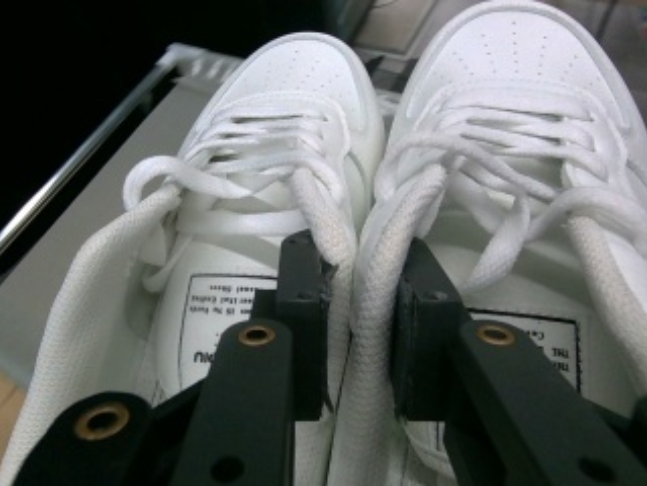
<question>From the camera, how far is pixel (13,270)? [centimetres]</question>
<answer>28.4 centimetres.</answer>
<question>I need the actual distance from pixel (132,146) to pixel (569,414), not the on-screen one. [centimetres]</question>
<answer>34.4 centimetres.</answer>
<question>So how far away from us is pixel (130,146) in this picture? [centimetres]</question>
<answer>33.3 centimetres.</answer>
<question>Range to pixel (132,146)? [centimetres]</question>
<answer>33.3 centimetres.</answer>
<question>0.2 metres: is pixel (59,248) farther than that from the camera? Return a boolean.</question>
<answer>True</answer>
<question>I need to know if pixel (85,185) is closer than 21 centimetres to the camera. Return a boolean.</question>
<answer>False</answer>
